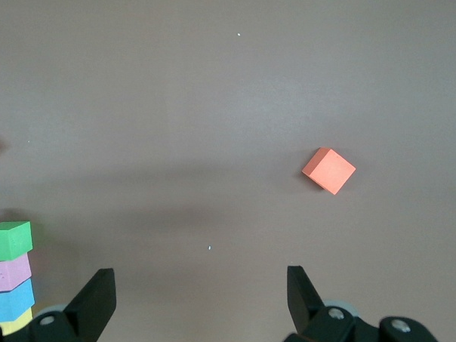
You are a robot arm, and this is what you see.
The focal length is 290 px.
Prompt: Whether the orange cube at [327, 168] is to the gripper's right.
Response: Yes

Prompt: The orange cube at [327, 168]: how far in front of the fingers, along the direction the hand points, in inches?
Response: 14.4

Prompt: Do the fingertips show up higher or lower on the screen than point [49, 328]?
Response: Higher

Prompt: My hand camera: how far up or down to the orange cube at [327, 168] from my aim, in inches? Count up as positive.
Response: +0.5

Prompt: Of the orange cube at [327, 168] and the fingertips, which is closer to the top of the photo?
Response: The orange cube at [327, 168]

